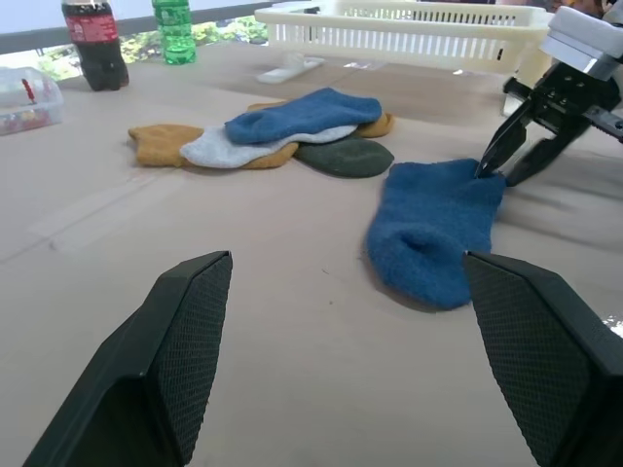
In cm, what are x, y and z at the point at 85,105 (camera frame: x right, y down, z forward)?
(-28.4, -16.4, 47.3)

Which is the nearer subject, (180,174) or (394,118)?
(180,174)

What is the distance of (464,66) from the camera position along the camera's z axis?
427 mm

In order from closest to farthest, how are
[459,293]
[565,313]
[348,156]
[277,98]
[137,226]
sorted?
[565,313] → [459,293] → [137,226] → [348,156] → [277,98]

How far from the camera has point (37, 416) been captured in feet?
0.49

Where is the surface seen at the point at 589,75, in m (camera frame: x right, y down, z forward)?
(0.177, -0.103, 0.243)

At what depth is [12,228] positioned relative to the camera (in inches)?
10.18

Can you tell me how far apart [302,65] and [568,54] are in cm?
44.6

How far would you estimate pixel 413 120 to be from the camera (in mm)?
434

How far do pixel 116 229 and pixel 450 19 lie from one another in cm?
58.4

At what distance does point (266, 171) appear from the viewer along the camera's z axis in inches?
13.00

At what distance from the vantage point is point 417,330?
18.7 cm

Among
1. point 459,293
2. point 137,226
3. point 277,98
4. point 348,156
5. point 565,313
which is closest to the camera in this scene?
point 565,313

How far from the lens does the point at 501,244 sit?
24.3cm

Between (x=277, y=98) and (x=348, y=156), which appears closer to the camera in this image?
(x=348, y=156)

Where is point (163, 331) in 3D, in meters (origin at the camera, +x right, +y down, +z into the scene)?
(-0.025, 0.016, 0.064)

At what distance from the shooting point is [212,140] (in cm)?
34.5

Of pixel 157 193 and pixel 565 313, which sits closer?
pixel 565 313

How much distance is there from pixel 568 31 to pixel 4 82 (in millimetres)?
554

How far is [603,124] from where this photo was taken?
26.1 cm

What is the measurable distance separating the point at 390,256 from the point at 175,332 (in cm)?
17.3

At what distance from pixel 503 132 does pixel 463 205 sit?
0.241ft
